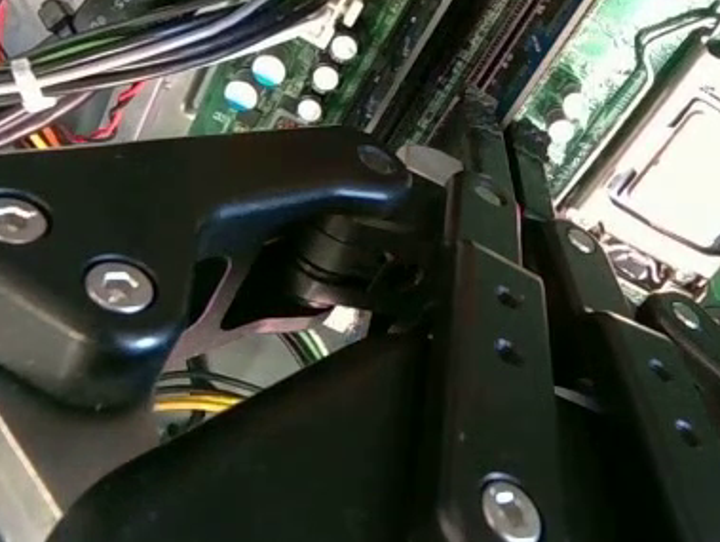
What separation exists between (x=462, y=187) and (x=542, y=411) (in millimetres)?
48

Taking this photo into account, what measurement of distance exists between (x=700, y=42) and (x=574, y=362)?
103 millimetres

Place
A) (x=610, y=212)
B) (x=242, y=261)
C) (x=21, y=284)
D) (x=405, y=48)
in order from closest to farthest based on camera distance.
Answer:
(x=21, y=284) < (x=242, y=261) < (x=405, y=48) < (x=610, y=212)

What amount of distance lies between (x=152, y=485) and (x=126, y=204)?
0.033 m

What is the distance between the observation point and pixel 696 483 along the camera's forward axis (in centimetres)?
7.5

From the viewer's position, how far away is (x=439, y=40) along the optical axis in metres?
0.167

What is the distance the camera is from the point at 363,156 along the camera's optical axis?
0.112 metres

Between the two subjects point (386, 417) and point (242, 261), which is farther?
point (242, 261)

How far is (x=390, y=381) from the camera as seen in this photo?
83 millimetres

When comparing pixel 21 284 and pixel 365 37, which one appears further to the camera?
pixel 365 37

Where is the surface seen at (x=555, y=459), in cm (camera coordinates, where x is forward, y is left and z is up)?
(7.3, -1.9, -1.8)

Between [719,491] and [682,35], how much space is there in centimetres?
12.3

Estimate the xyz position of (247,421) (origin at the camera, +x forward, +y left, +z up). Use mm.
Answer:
(72, 10, -14)

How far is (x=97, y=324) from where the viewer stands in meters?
0.070

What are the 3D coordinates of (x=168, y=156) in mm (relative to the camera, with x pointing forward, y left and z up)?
(93, 23, 14)

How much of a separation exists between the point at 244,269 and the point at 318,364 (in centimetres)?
2.2

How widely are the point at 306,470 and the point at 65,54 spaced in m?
0.080

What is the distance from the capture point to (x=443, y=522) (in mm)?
63

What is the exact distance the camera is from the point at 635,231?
19.2cm

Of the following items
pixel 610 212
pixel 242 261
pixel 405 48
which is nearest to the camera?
pixel 242 261

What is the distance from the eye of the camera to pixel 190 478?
2.53 inches

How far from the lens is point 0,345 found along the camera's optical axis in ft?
0.236
